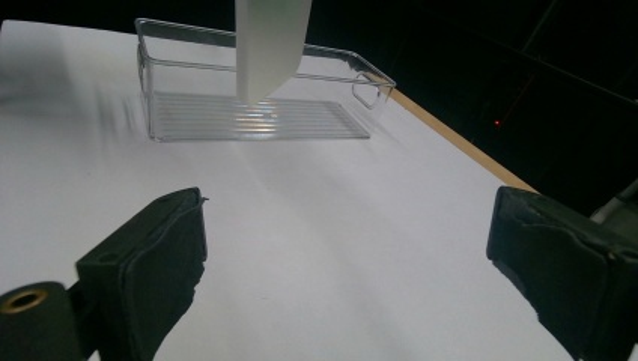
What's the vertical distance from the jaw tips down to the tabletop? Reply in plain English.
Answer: The tool tip's height over the tabletop is 4.3 inches.
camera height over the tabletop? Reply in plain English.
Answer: The lens's height over the tabletop is 7.0 inches.
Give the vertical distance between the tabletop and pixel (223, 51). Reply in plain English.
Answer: Measured up from the tabletop, pixel (223, 51) is at 2.0 inches.
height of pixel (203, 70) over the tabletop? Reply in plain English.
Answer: Pixel (203, 70) is 2.7 inches above the tabletop.
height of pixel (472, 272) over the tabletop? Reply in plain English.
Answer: Pixel (472, 272) is 0.0 inches above the tabletop.
